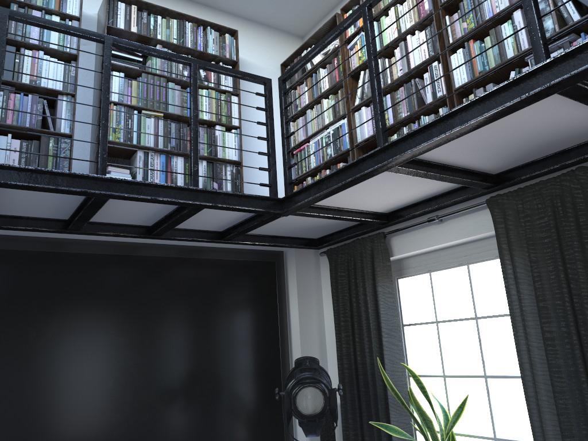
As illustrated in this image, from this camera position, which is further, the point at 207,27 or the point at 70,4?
the point at 207,27

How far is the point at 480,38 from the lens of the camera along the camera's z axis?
2948 mm

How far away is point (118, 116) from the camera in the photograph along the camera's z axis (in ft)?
11.2

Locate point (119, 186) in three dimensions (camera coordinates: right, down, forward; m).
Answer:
(-0.90, -0.07, 2.63)

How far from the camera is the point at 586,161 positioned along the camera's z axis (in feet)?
8.30

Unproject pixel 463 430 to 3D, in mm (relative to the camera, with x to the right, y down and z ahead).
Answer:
(1047, 1430, 3151)

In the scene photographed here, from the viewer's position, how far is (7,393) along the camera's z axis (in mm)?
2993

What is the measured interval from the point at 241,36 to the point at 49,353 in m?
2.97

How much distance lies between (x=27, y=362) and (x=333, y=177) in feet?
7.12

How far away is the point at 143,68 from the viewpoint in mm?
3905

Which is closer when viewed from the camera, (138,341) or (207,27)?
(138,341)

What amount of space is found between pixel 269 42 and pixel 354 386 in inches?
121

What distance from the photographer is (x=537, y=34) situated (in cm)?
181

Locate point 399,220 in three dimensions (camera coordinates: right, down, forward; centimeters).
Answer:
(73, 14, 351)

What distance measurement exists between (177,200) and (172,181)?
806 millimetres

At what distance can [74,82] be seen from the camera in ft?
10.9

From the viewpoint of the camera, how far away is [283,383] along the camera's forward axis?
3.98 metres

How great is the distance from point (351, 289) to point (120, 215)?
68.4 inches

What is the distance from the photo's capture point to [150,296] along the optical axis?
11.8 feet

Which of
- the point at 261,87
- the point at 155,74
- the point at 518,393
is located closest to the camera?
the point at 518,393

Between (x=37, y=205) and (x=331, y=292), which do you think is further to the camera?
(x=331, y=292)

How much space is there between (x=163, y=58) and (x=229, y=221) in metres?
1.17

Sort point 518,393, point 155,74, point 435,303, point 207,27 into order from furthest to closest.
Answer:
point 207,27
point 155,74
point 435,303
point 518,393
